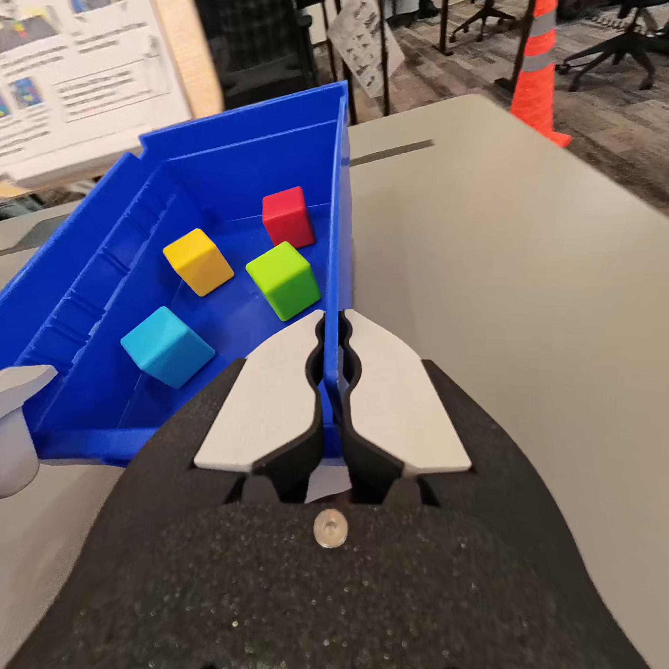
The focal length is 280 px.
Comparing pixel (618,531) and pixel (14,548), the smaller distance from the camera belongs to pixel (618,531).
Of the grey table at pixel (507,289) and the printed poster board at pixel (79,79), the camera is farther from the printed poster board.
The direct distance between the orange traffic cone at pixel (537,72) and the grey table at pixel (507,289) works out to 168.1cm.
